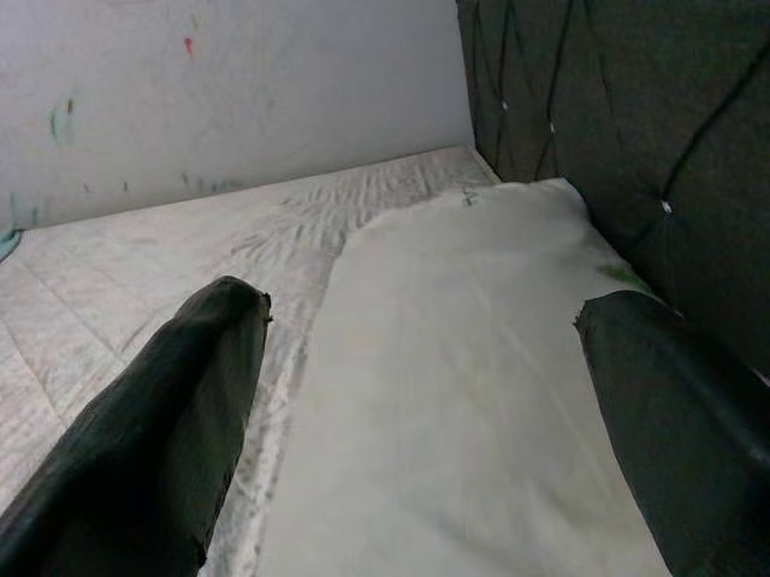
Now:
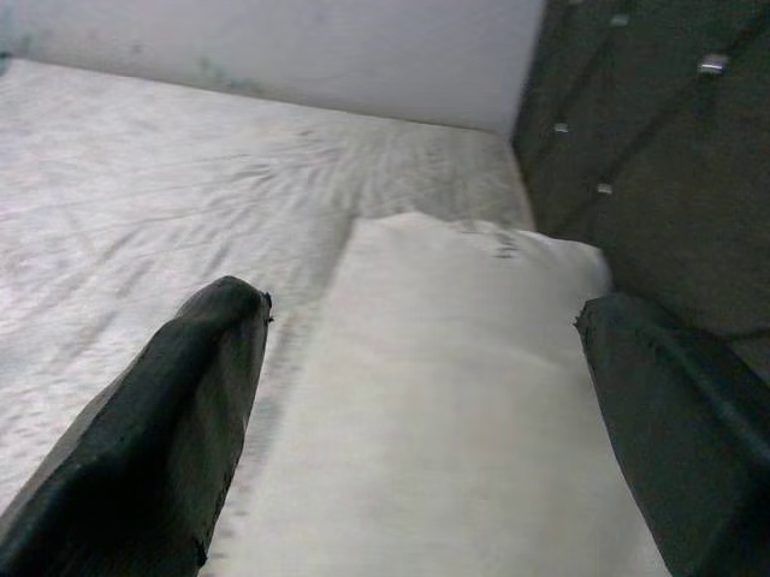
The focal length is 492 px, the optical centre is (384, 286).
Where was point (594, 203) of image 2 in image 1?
[549, 145]
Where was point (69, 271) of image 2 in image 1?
[94, 367]
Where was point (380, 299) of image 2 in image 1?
[363, 274]
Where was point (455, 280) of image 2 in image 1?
[427, 234]
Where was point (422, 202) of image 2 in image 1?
hidden
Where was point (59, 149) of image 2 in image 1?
[73, 282]
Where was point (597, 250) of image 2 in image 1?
[561, 179]
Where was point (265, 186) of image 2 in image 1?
[259, 251]
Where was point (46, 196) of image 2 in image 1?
[66, 319]
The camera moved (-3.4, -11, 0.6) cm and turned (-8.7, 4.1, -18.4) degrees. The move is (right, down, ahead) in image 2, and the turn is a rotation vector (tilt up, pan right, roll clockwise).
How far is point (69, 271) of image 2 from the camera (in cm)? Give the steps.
In image 1: (94, 367)
Lens distortion: small
Corrected for the turn = (94, 367) rotated by (8.7, -4.1, 18.4) degrees = (45, 189)
Shift in y = 189 - 271 = -82 px
Pixels from centre = 189 - 286 = -97 px
Depth = (focal length · move down - pixels from centre · move ahead) / shift = (492 · (-11) - (-97) · 0.6) / (-82) = (-5412 - (-58.2)) / (-82) = -5353.8 / (-82) = 65.3 cm
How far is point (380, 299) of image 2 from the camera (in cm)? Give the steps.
In image 1: (363, 274)
Lens distortion: small
Corrected for the turn = (363, 274) rotated by (8.7, -4.1, 18.4) degrees = (345, 187)
Shift in y = 187 - 299 = -112 px
Pixels from centre = 187 - 286 = -99 px
Depth = (focal length · move down - pixels from centre · move ahead) / shift = (492 · (-11) - (-99) · 0.6) / (-112) = (-5412 - (-59.4)) / (-112) = -5352.6 / (-112) = 47.8 cm
